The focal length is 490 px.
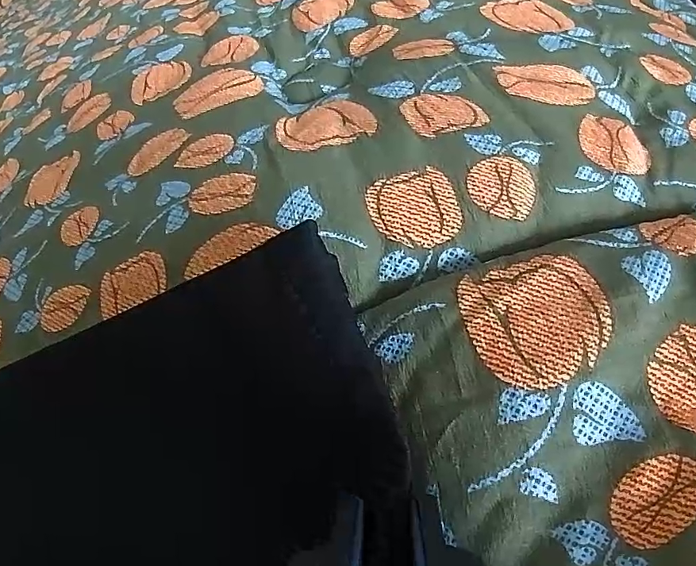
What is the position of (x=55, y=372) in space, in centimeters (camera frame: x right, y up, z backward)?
(-10.7, -2.7, -15.3)

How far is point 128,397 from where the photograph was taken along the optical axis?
141 mm

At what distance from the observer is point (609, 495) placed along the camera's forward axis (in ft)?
0.346

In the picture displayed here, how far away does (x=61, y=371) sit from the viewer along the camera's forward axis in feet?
0.500

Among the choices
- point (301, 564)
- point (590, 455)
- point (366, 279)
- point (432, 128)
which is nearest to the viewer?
point (301, 564)

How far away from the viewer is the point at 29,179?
0.286 m

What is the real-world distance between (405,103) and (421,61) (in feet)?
0.134

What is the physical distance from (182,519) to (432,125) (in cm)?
18.0

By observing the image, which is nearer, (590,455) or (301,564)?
(301,564)

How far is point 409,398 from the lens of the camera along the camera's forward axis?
138 mm

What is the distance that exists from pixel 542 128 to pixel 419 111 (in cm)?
5.5

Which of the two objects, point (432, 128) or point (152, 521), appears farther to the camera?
point (432, 128)

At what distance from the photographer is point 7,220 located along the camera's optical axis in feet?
0.872

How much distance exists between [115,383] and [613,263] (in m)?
0.169

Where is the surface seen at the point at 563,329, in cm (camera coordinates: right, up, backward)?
(6.5, -1.2, -13.7)

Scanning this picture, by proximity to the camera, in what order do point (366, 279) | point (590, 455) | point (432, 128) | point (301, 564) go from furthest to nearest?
point (432, 128) > point (366, 279) > point (590, 455) > point (301, 564)

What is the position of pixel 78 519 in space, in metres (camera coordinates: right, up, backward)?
(-0.085, -0.067, -0.121)

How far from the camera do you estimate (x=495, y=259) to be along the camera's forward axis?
0.163 m

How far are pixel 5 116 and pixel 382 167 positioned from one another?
0.411m

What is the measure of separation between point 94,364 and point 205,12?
1.113 ft

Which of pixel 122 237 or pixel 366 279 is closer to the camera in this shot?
pixel 366 279

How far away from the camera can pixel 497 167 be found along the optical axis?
0.605 ft

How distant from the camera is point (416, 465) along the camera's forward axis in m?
0.122
